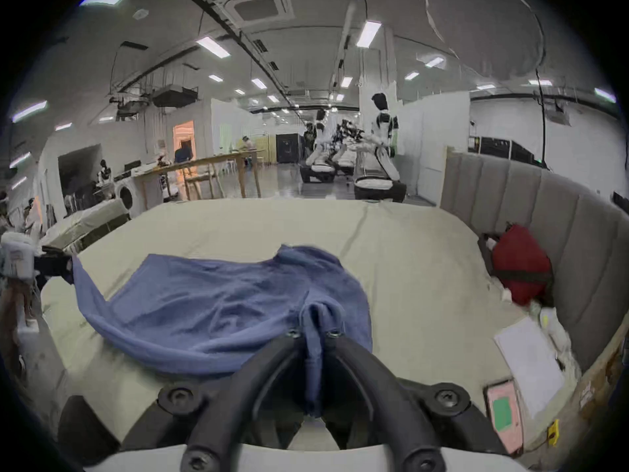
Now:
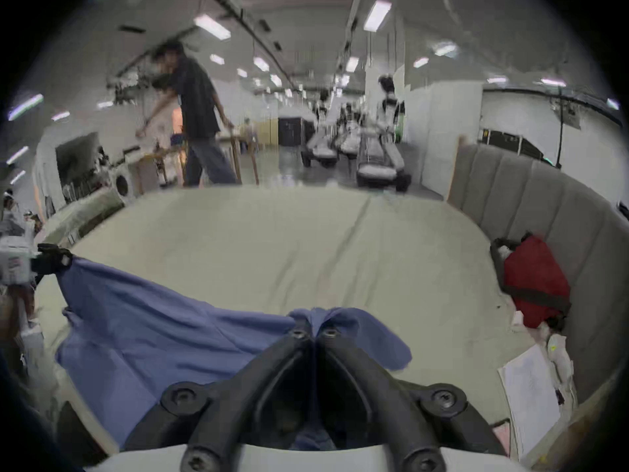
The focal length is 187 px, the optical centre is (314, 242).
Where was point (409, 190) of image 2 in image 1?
[405, 200]
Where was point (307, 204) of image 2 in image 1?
[313, 214]
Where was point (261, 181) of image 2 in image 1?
[262, 195]
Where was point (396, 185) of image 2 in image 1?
[392, 197]
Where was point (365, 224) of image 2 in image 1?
[366, 229]
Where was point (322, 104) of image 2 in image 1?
[319, 122]
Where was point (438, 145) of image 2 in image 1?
[430, 156]
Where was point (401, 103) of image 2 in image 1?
[394, 118]
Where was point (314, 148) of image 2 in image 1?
[313, 164]
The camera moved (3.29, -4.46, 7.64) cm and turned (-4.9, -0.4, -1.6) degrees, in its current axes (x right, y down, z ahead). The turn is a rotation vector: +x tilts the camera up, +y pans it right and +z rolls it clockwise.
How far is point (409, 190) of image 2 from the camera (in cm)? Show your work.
Match in image 1: (405, 200)
Lens distortion: too large to triangulate
Estimated depth ≈ 256.8 cm
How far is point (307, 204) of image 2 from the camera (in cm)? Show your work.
Match in image 1: (313, 214)
Lens distortion: small
With the camera's turn undone = (313, 214) rotated by (4.9, 0.4, 1.6) degrees = (315, 197)
Shift in x = 315 - 307 = 8 px, too small to triangulate
Estimated depth ≈ 73.5 cm
